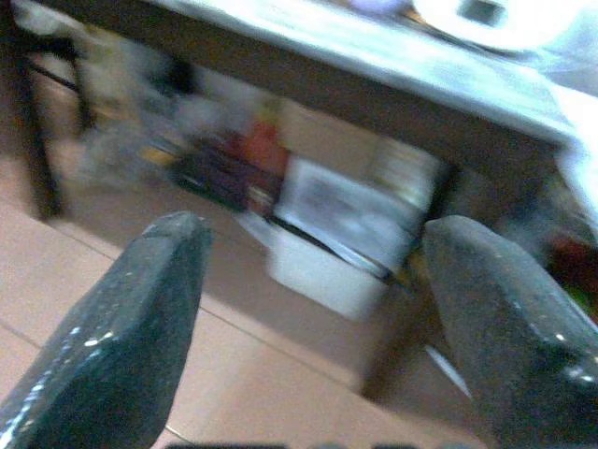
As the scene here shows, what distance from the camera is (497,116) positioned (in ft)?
1.52

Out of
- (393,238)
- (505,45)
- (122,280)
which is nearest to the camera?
(122,280)

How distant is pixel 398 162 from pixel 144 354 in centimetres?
102.6

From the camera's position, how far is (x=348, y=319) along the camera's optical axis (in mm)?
1046

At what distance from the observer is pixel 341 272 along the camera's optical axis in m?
0.95

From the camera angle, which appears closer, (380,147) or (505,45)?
(505,45)

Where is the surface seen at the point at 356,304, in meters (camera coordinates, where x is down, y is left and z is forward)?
(0.221, -0.149, 0.995)

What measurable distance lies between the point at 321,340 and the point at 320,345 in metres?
0.02

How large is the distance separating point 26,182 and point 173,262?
1144 millimetres

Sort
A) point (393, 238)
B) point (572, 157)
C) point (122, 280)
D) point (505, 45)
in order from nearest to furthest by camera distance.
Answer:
point (122, 280), point (572, 157), point (505, 45), point (393, 238)

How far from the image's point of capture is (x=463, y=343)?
80 mm

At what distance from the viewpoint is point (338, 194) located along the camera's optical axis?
3.403 ft

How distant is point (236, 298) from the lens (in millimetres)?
1019

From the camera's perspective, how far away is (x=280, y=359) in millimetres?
912

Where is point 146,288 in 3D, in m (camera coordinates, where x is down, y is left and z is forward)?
(0.011, 0.026, 0.063)

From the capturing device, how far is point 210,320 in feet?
3.12

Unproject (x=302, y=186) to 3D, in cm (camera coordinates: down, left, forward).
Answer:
(-9.0, -0.7, 103.8)

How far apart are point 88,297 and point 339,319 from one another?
1023mm

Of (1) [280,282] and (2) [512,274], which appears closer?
(2) [512,274]

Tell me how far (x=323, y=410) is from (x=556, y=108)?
2.383 feet

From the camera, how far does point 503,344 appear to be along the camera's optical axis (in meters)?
0.07

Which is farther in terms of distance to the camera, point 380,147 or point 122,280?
point 380,147

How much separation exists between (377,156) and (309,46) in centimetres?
55.4
